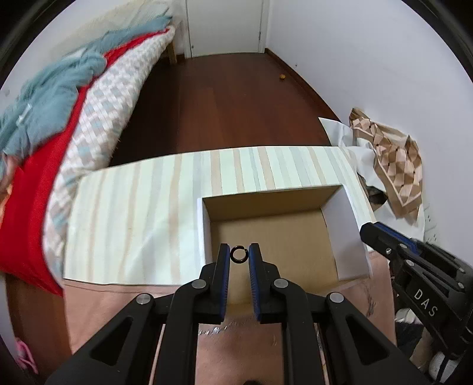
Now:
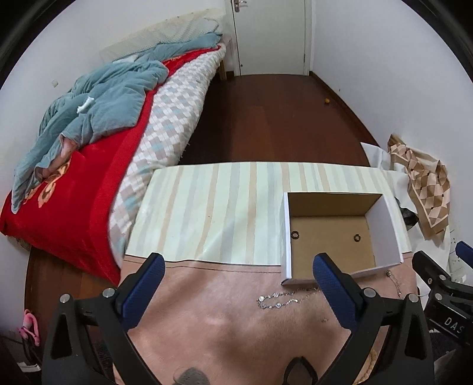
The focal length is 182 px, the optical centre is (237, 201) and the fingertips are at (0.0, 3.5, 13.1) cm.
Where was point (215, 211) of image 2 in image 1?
[135, 222]
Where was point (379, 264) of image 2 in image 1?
[341, 271]
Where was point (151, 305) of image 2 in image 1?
[90, 334]
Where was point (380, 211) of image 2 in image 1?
[340, 202]
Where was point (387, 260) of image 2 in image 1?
[351, 263]
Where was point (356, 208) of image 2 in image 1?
[309, 202]
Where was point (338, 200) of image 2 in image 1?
[282, 197]
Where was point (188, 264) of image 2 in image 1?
[113, 288]
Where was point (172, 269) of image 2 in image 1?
[101, 294]
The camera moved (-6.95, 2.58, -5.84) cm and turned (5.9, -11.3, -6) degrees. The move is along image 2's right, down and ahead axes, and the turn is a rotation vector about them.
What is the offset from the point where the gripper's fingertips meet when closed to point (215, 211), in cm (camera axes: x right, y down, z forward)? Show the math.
In image 1: (135, 222)
Lens distortion: too large to triangulate
Estimated depth ≈ 32.8 cm
Right of the camera ≈ -4.2 cm
Down from the camera ≈ 1.9 cm
Offset = (right, down, depth) − fingertips = (-4.2, 1.9, 32.8) − (0.0, 3.5, 13.1) = (-4.2, -1.6, 19.7) cm
Between the fingers? no
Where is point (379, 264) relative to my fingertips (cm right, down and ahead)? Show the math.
In image 1: (341, 271)
Lens distortion: too large to triangulate
Estimated depth ≈ 22.6 cm
Right of the camera ≈ 24.1 cm
Down from the camera ≈ 10.9 cm
Offset = (right, down, depth) − fingertips = (24.1, 10.9, 22.6) − (0.0, 3.5, 13.1) = (24.1, 7.4, 9.5) cm
Between the fingers? no
